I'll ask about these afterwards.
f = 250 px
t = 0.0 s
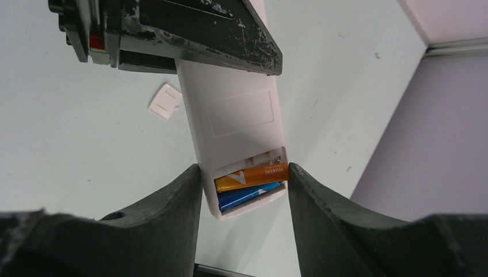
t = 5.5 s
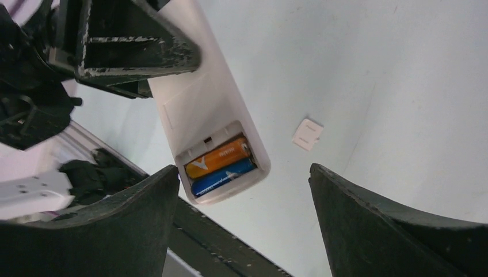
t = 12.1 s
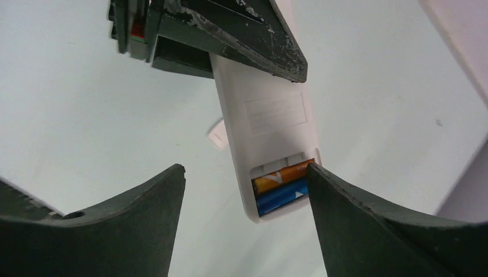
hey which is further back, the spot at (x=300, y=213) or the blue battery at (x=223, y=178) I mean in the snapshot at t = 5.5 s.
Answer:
The spot at (x=300, y=213).
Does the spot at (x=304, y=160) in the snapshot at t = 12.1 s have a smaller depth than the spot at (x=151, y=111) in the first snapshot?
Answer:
Yes.
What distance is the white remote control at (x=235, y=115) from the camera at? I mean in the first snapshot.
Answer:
5.2 inches.
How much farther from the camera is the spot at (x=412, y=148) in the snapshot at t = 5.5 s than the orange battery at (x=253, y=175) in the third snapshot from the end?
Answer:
8.9 inches.
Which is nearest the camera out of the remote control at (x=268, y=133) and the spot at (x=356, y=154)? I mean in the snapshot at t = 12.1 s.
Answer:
The remote control at (x=268, y=133).
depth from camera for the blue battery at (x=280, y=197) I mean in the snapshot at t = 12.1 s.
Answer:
5.5 inches.
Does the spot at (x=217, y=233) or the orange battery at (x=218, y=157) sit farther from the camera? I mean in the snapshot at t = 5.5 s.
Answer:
The spot at (x=217, y=233).
